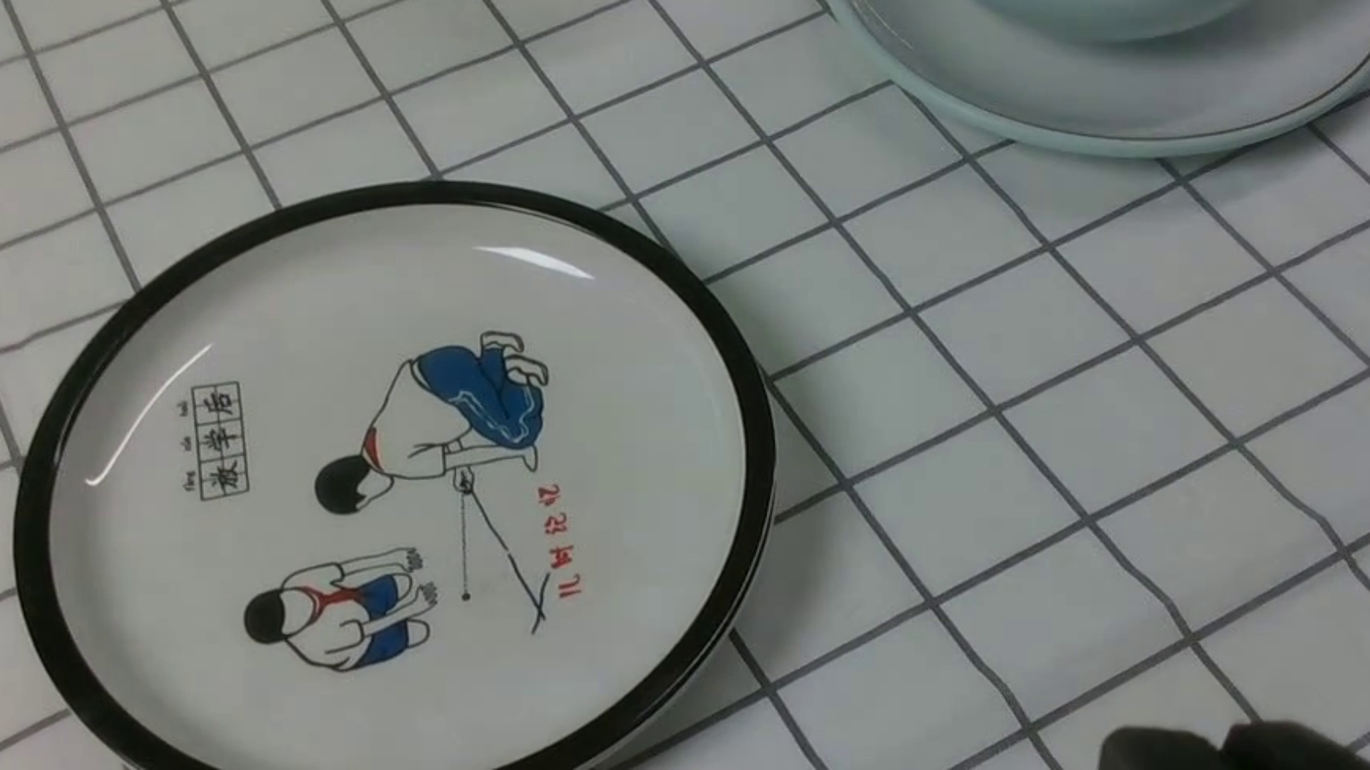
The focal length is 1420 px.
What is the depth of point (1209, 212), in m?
0.420
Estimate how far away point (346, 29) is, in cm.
48.0
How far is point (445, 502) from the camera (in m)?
0.370
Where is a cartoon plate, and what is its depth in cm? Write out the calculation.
Pixel: (400, 464)
Edge pixels: (18, 505), (769, 505)
Size in pixels = 769 - 18 = 751 px
Physical size ~ 19.1 cm
Distance from the camera = focal length * physical size / size in pixels = 1420 * 19.1 / 751 = 36.1 cm
